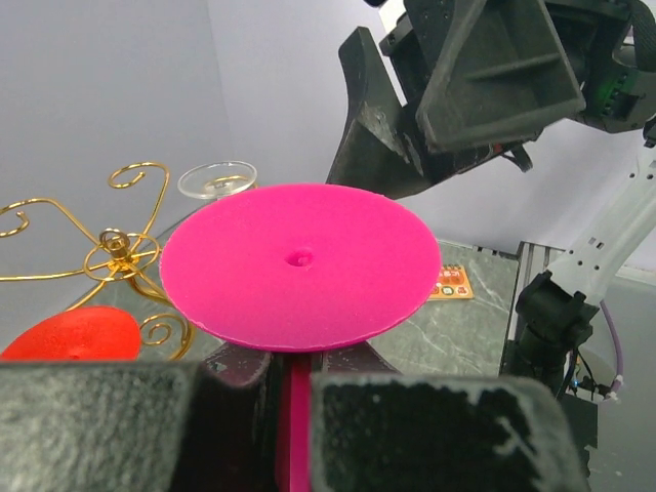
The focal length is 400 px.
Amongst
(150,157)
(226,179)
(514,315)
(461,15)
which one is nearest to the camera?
(461,15)

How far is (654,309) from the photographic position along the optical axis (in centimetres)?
66.8

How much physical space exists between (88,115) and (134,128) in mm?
94

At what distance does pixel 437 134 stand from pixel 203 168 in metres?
0.29

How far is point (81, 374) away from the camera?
3.4 centimetres

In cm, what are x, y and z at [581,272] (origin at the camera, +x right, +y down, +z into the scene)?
(30.8, 2.8, 48.0)

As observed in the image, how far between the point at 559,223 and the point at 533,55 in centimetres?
70.1

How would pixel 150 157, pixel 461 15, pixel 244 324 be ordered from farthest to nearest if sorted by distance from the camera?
1. pixel 150 157
2. pixel 461 15
3. pixel 244 324

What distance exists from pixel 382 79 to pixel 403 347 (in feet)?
1.59

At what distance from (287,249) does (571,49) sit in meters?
0.24

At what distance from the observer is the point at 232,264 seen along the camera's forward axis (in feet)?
0.35

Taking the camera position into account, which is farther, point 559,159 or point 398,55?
point 559,159

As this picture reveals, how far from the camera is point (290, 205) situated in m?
0.13

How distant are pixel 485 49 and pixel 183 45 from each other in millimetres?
807

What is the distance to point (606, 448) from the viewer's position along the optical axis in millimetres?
491

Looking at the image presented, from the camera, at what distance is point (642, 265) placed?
2.424 feet

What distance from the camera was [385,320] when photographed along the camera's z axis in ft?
0.29

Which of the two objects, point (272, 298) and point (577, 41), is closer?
point (272, 298)

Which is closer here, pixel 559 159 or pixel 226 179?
pixel 226 179

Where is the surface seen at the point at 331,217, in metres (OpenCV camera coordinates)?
(0.001, -0.010, 0.126)

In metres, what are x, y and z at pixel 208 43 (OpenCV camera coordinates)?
(-0.254, -0.440, 0.854)

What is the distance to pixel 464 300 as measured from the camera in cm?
69.9

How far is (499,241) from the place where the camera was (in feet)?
2.76
